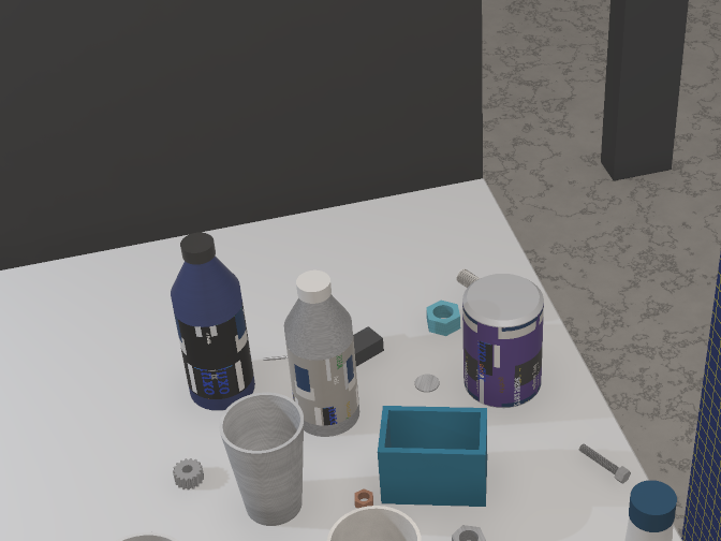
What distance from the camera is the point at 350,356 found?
1.211 meters

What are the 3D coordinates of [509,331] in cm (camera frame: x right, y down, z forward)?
(13.3, 5.4, 120.0)

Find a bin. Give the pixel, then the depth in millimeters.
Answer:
(432, 466), 1148 millimeters

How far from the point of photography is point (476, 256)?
56.92 inches

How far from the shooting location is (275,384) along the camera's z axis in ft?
4.300

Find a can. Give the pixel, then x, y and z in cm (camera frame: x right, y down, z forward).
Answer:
(502, 340), at (12.8, 6.3, 120.7)

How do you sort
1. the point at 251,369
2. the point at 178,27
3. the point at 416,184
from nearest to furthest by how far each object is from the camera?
1. the point at 251,369
2. the point at 178,27
3. the point at 416,184

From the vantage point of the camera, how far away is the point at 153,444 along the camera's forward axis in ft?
4.129

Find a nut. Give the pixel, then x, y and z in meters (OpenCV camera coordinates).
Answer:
(443, 312), at (0.084, 0.043, 1.367)

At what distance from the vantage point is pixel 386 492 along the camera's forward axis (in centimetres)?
117.5

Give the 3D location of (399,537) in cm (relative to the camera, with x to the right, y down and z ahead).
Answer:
(3.2, 21.5, 108.8)

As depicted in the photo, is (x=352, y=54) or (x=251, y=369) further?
(x=352, y=54)

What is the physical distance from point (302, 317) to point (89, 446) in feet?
0.821

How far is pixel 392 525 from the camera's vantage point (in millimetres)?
1087

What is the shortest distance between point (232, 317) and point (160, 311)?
0.201 meters

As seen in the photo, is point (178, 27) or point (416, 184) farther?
point (416, 184)

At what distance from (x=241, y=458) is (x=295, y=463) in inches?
1.90

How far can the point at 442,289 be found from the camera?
1.406 meters

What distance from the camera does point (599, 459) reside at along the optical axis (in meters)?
1.197

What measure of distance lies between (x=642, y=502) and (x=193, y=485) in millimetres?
477

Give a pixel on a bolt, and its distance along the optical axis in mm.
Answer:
[606, 464], 1192 mm
